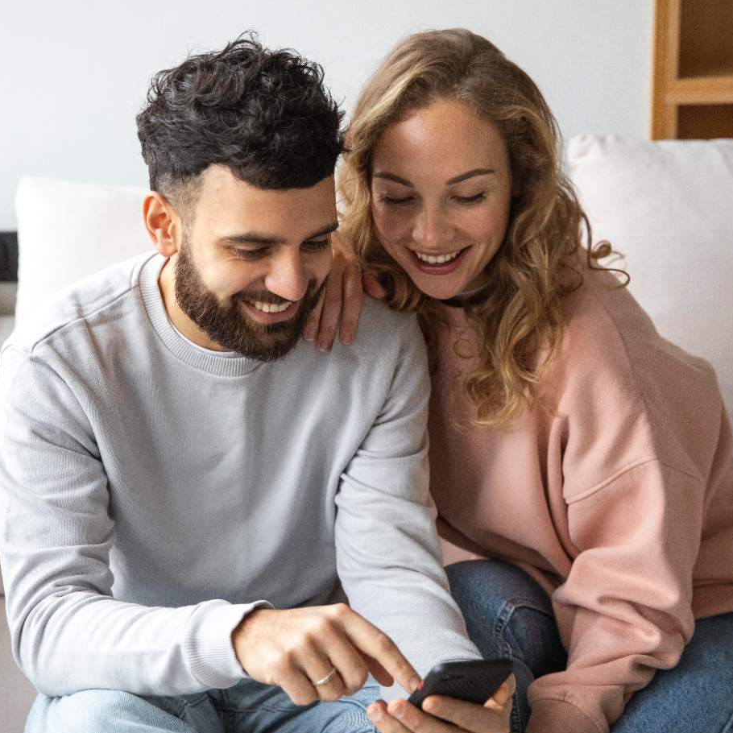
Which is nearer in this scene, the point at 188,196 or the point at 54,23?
the point at 188,196

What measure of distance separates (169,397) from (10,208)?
3.29 ft

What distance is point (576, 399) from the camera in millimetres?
1170

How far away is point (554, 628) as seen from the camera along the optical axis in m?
1.28

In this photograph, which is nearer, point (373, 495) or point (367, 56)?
point (373, 495)

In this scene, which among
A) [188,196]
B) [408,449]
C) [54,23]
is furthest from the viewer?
[54,23]

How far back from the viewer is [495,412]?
4.01 feet

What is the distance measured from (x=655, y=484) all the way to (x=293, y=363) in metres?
0.47

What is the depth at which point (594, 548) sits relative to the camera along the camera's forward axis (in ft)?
3.97

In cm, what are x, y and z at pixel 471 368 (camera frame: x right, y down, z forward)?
(14, 0, 125)

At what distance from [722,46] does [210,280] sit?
1.54m

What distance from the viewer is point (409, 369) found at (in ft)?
3.93

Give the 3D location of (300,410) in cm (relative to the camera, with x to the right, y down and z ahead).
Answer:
(-8, 6, 116)

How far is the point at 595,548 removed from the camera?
1.21 m

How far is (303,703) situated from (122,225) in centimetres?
97

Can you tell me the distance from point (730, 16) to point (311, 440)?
1.50 m

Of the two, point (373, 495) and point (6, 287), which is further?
point (6, 287)

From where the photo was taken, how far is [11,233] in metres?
1.88

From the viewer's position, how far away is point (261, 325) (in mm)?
1042

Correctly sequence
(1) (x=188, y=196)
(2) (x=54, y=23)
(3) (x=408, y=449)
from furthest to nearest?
(2) (x=54, y=23)
(3) (x=408, y=449)
(1) (x=188, y=196)

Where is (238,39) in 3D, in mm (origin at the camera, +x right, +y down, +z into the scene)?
(-141, -360, 1024)

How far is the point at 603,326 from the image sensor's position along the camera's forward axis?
1.19m

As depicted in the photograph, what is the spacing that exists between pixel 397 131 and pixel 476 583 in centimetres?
62
